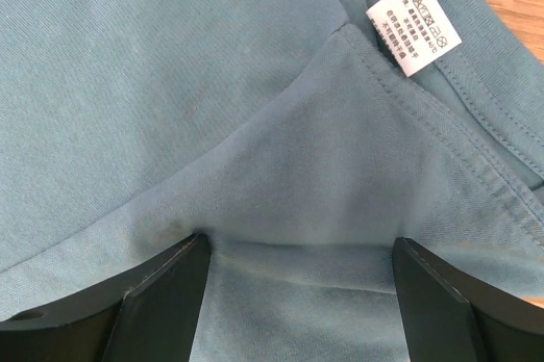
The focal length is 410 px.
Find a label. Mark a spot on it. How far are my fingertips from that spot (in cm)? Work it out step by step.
Where the fingertips would meet: at (298, 246), depth ≈ 14.9 cm
Label: at (410, 20), depth ≈ 13.6 cm
Ahead = object depth - fingertip depth = 13.6 - 14.9 = -1.3 cm
Right of the fingertips ≈ 3.8 cm
Down from the fingertips ≈ -7.7 cm
Total distance = √(ahead² + right² + down²) = √((-1.3)² + 3.8² + (-7.7)²) = 8.7 cm
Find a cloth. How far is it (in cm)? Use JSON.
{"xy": [166, 94], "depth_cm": 13.9}
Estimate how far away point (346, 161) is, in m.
0.144
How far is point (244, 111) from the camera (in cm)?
14.0
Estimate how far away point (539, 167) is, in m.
0.147
